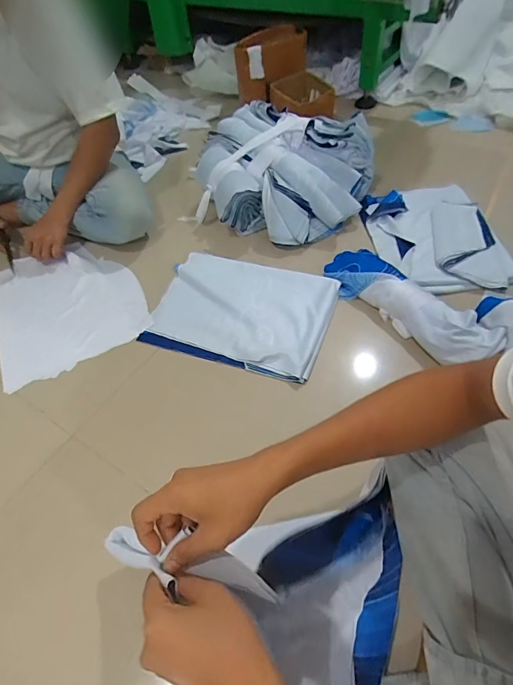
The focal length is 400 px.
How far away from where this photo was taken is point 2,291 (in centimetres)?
105.7

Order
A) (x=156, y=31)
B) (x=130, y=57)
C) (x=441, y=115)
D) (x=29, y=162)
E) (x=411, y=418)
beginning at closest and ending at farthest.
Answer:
(x=411, y=418)
(x=29, y=162)
(x=441, y=115)
(x=156, y=31)
(x=130, y=57)

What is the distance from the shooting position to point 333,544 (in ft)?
1.684

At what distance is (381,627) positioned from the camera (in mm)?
540

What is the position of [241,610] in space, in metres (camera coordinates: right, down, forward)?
(-0.013, 0.223, 0.336)

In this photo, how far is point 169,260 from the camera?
3.620ft

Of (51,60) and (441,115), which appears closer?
(51,60)

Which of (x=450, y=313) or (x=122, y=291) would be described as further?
(x=122, y=291)

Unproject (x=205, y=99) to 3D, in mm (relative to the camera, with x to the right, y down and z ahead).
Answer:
(-235, -1112, 1851)

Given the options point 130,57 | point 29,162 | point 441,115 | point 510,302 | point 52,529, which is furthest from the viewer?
point 130,57

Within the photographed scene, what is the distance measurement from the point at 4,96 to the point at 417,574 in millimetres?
1367

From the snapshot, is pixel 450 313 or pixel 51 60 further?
pixel 51 60

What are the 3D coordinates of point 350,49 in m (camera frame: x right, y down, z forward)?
(0.467, -1.457, 2.013)

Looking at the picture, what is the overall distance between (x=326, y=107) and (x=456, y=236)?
0.735m

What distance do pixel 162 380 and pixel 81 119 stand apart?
0.736 metres

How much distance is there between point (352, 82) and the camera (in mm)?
1710

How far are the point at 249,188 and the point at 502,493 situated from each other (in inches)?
33.38

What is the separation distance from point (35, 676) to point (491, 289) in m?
1.074

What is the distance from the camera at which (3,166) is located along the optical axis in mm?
1204

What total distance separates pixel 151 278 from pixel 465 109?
139.8 centimetres

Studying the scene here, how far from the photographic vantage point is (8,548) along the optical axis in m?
0.658

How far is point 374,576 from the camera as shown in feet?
1.904

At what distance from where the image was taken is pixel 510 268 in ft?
3.085
